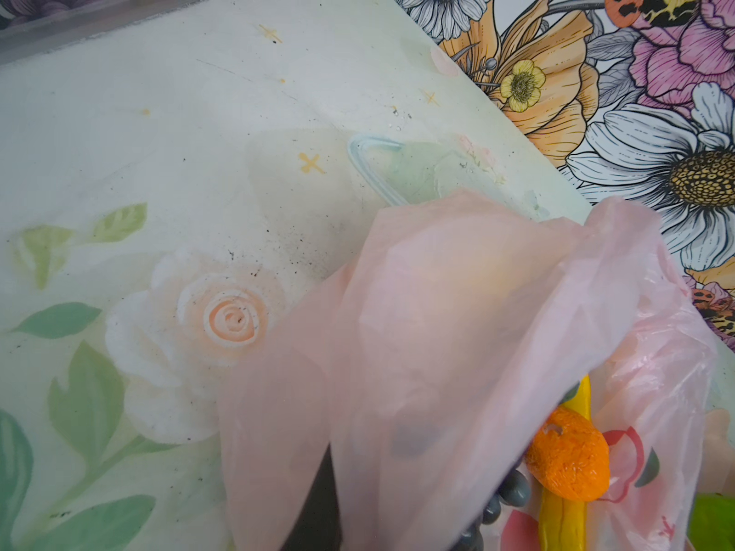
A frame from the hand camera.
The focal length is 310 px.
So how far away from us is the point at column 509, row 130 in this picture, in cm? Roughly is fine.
Depth: 46 centimeters.
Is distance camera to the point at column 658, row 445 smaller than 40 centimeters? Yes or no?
Yes.
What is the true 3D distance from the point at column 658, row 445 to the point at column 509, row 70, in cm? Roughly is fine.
Somewhere around 44 centimeters.
